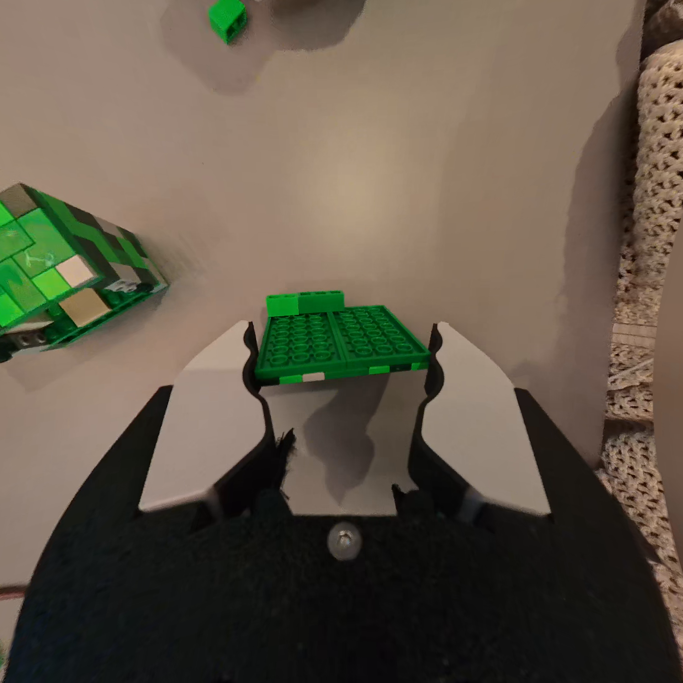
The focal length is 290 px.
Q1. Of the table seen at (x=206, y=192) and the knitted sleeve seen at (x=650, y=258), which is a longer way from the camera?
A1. The knitted sleeve.

